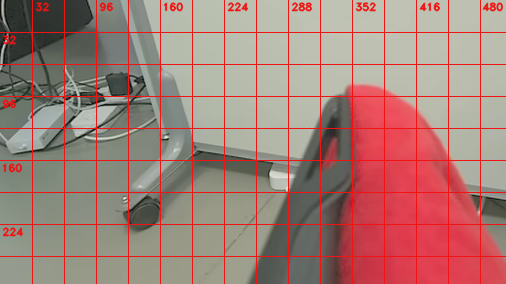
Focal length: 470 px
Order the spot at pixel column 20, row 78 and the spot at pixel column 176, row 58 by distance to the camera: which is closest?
spot at pixel column 176, row 58

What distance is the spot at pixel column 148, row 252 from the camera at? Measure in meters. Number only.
0.90

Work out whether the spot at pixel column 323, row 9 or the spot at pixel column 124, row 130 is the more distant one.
spot at pixel column 124, row 130

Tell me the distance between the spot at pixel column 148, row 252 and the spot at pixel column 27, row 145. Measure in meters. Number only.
0.57

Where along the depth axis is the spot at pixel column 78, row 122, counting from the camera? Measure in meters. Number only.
1.36

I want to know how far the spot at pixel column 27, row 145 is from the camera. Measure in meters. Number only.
1.30

